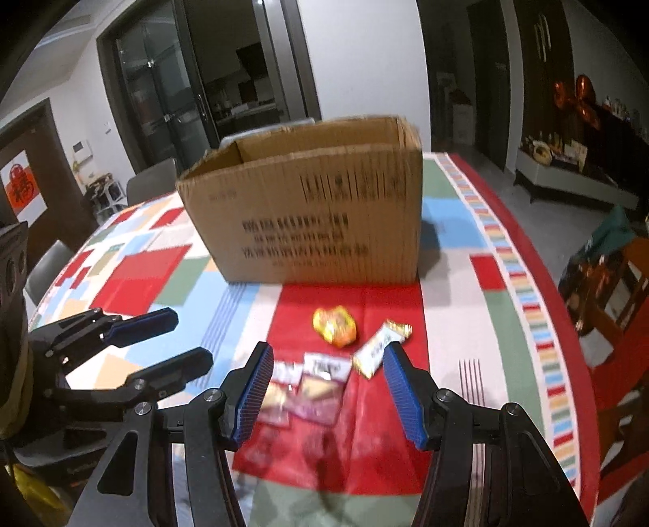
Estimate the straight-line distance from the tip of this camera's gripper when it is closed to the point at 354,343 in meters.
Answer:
0.10

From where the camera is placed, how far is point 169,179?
0.74 meters

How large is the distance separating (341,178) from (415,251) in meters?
0.10

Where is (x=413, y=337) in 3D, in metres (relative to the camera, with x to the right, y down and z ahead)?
(0.079, 0.054, 0.216)

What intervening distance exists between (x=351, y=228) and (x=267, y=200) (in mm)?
76

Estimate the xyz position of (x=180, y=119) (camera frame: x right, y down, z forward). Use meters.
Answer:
(-1.021, -1.111, 1.247)

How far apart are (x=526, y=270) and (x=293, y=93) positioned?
1.50 meters

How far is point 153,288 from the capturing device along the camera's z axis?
340 mm

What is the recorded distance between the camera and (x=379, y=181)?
0.573 feet

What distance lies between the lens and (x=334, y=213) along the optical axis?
0.20 metres

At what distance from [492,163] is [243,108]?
3172 mm

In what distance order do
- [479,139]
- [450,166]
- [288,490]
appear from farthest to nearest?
[479,139]
[450,166]
[288,490]

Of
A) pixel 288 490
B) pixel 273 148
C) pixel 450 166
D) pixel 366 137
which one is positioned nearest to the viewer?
pixel 288 490

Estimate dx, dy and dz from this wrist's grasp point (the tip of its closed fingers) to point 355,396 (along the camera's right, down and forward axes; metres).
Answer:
(0.022, 0.058, 0.058)

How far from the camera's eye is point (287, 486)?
13.9cm

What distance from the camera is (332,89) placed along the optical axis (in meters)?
1.02

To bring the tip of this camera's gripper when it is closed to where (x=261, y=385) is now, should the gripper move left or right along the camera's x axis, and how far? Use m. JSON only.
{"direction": "left", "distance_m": 0.029}

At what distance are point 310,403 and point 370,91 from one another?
136.1 centimetres

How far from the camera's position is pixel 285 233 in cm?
22.8

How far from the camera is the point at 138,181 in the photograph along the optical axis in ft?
2.52

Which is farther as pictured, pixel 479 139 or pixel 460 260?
pixel 479 139

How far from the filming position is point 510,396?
152 mm

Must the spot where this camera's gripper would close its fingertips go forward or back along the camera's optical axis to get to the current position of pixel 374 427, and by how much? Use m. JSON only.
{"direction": "forward", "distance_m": 0.037}

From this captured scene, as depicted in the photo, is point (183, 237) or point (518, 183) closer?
point (183, 237)

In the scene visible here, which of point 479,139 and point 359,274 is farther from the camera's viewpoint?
point 479,139

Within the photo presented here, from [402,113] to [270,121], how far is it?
2.44 metres

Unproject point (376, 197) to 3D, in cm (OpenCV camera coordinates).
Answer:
(3.8, -6.4, 18.5)
